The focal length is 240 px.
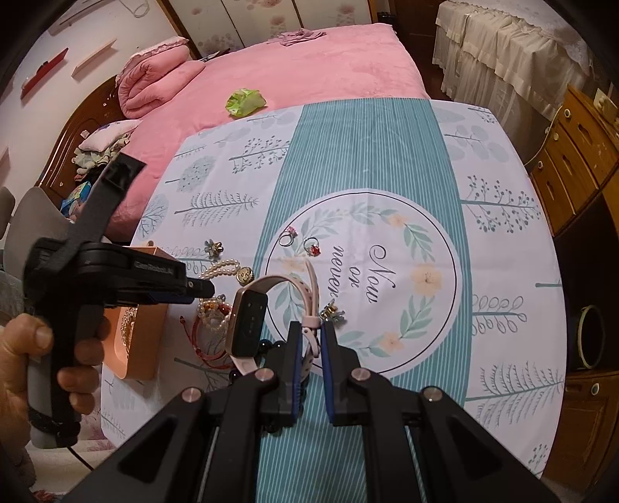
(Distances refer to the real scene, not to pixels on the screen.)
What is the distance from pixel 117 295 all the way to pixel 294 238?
198 mm

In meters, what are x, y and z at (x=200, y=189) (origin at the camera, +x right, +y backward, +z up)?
(-0.180, -0.343, 0.127)

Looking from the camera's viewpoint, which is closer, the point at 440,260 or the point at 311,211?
the point at 440,260

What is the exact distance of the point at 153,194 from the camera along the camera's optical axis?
15.23 inches

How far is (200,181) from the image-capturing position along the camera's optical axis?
0.352 meters

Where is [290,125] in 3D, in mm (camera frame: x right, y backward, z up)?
(-34, -350, 238)

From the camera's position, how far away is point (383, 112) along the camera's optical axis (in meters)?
0.313

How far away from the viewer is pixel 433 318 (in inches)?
7.52

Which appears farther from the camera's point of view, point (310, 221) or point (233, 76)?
point (233, 76)

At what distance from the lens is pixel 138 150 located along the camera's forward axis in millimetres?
857

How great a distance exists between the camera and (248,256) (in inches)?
10.44

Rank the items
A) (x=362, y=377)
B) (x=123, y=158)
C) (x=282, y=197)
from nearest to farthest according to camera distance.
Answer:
(x=362, y=377) → (x=123, y=158) → (x=282, y=197)

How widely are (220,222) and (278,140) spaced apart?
6.46 inches

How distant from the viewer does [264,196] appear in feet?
0.967

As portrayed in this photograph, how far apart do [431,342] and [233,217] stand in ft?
0.886

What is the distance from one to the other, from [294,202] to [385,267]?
13.3cm

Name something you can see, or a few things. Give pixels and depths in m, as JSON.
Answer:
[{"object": "tabletop", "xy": [503, 247], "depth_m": 0.193}, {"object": "pink watch", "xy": [249, 321], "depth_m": 0.139}]

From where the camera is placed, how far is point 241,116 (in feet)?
2.015
